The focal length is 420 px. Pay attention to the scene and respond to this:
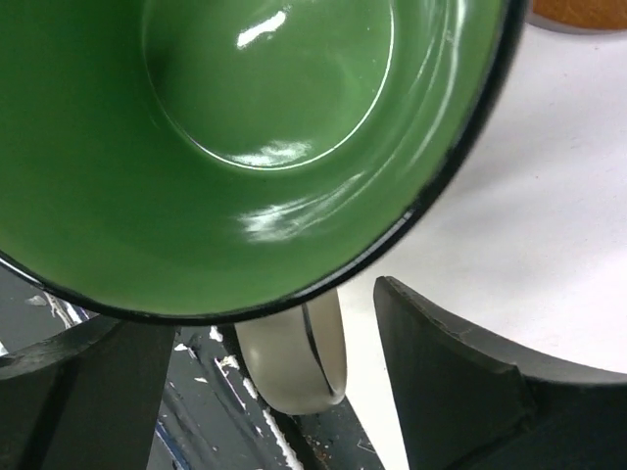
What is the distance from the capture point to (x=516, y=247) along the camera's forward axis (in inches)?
6.82

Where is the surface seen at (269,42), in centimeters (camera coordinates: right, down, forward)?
(-1.5, -6.7, 14.7)

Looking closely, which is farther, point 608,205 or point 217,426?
point 217,426

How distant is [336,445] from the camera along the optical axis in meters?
0.219

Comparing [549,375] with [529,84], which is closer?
[549,375]

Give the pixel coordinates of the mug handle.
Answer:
[299,357]

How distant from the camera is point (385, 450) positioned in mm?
215

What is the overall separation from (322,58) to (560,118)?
0.087 metres

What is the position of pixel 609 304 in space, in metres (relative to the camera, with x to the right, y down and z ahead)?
(0.118, 0.028, 0.178)

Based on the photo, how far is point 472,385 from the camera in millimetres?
78

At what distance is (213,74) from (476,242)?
12.0cm

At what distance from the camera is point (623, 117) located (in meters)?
0.154

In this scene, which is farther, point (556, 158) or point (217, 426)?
point (217, 426)

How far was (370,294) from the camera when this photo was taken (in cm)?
18.6

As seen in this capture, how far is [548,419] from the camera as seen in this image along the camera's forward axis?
0.187ft

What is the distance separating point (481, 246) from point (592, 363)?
72mm

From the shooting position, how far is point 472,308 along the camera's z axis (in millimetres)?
184

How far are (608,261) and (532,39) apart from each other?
0.294 ft
